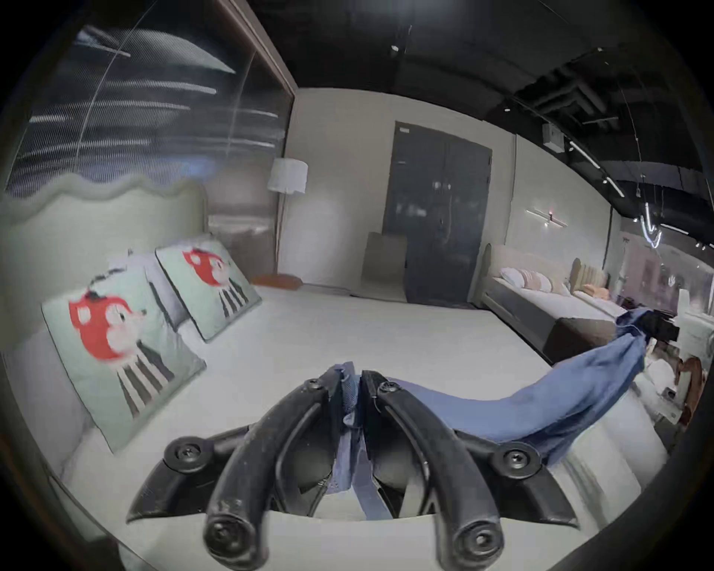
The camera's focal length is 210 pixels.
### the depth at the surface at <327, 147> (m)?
2.280

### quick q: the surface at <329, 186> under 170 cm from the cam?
No

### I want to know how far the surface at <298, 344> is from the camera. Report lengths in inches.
29.1

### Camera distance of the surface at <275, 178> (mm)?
1711

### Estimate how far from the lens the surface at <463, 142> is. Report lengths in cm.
222.4

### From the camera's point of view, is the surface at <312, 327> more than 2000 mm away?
No

